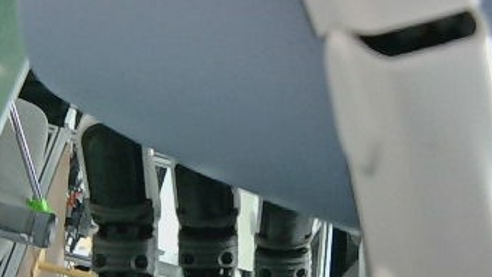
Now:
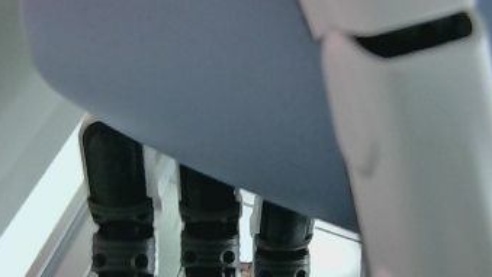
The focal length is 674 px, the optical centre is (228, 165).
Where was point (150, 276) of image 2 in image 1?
moved
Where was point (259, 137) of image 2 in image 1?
moved
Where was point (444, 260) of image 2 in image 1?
moved
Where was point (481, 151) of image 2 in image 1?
moved
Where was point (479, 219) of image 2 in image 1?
moved
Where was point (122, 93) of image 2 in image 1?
moved
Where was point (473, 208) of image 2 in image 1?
moved
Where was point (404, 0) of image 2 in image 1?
moved
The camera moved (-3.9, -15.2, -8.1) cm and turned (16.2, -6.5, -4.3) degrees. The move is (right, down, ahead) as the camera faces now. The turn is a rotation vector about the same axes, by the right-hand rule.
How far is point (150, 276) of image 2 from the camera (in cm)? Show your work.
In image 1: it moved, so can't triangulate
Depth ≈ 19.2 cm
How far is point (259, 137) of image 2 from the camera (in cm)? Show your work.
In image 1: it moved, so can't triangulate
Depth ≈ 11.3 cm
